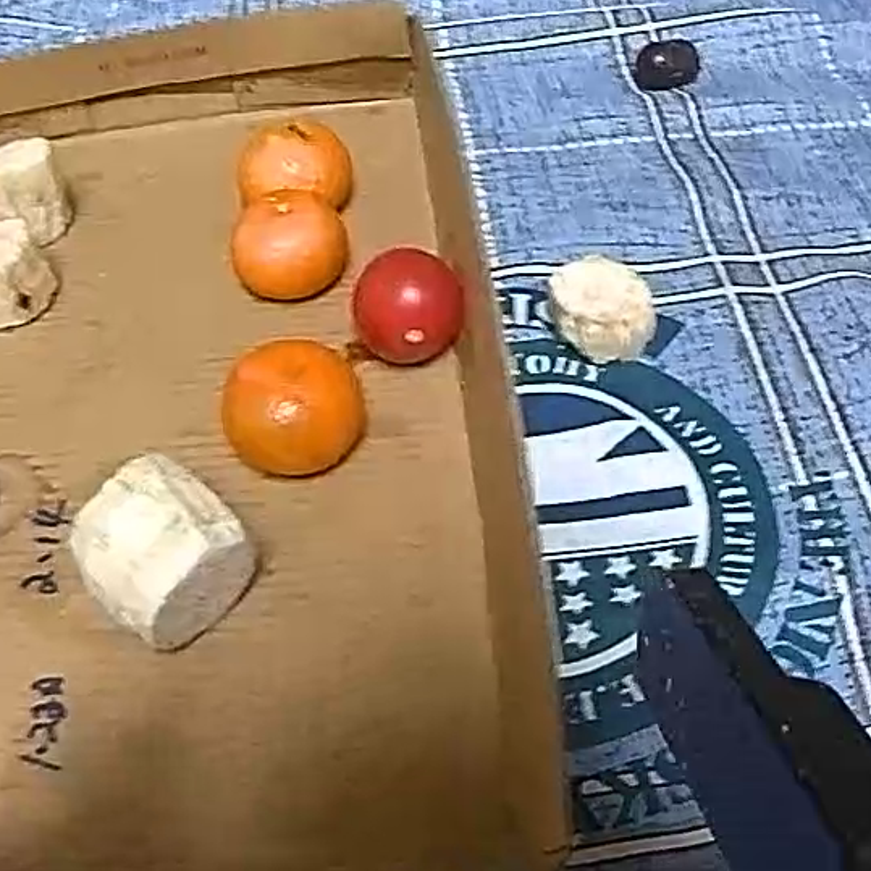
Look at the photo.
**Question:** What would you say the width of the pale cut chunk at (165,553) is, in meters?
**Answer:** Around 0.039 m.

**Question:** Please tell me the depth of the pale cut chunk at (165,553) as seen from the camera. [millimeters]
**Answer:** Around 198 mm.

